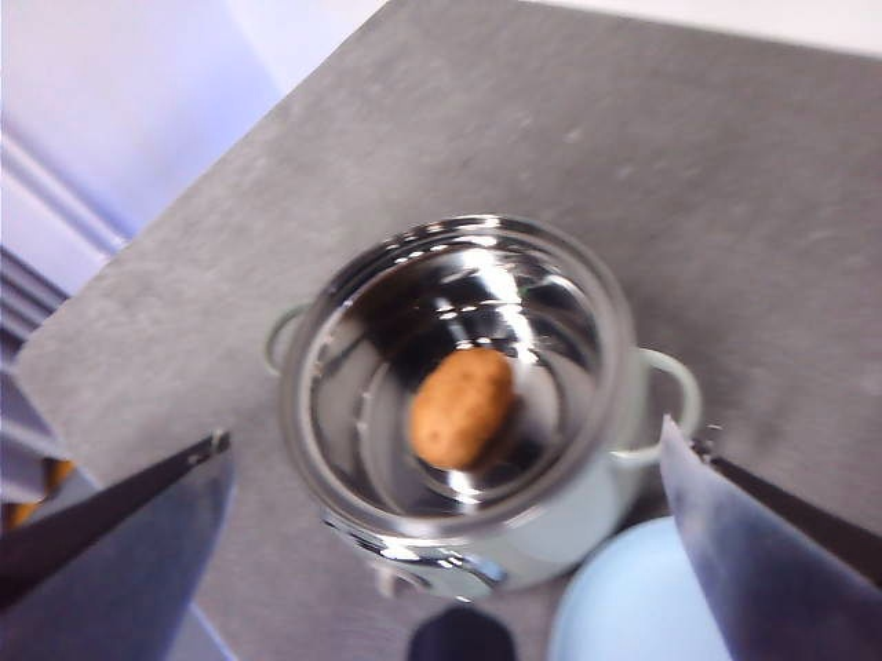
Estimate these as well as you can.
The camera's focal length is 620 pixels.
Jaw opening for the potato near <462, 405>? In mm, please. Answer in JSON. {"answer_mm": 65}
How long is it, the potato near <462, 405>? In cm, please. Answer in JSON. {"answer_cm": 9.2}
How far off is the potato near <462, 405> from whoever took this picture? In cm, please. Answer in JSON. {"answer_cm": 41.8}
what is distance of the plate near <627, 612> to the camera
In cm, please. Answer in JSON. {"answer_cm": 41.2}
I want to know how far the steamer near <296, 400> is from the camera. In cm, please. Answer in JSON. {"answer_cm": 42.0}
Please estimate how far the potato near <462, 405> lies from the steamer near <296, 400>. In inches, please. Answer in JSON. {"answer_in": 4.4}
